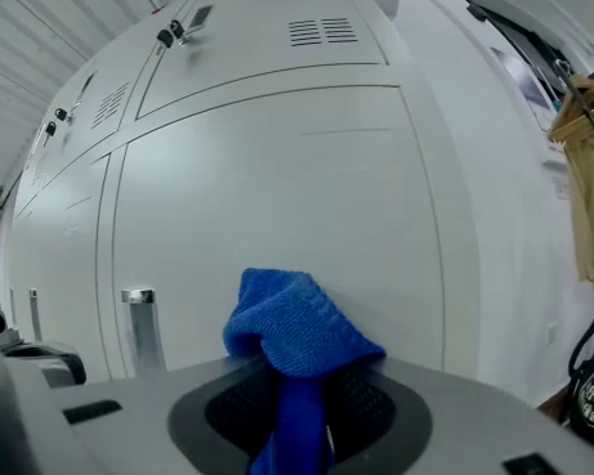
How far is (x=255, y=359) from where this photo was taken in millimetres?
80

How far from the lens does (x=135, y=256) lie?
136 mm

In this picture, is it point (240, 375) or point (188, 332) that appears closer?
point (240, 375)

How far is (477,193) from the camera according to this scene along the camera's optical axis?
0.368 feet

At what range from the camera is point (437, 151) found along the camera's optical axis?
12.0cm

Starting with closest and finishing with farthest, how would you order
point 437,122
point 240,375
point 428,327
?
point 240,375
point 428,327
point 437,122

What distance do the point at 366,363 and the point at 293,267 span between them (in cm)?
6.8

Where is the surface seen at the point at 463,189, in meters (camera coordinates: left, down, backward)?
(-0.119, -0.037, -0.114)

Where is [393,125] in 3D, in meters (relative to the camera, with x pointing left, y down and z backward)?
(-0.070, -0.085, -0.127)

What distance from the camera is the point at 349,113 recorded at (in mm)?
132

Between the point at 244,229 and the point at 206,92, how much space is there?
0.144 m

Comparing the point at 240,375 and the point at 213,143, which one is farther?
the point at 213,143

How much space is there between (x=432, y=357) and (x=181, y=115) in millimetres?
282

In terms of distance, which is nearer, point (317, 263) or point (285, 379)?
point (285, 379)

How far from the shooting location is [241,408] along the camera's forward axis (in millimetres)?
59

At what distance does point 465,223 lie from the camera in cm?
11.0

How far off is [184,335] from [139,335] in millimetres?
50

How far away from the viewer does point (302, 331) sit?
0.077 meters

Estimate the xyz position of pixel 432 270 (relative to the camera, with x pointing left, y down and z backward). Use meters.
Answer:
(-0.087, 0.020, -0.109)

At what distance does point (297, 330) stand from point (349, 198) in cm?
8.5

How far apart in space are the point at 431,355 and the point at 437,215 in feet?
0.311

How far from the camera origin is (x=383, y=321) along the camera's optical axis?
10.8 centimetres

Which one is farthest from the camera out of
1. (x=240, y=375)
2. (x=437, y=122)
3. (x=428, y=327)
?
(x=437, y=122)
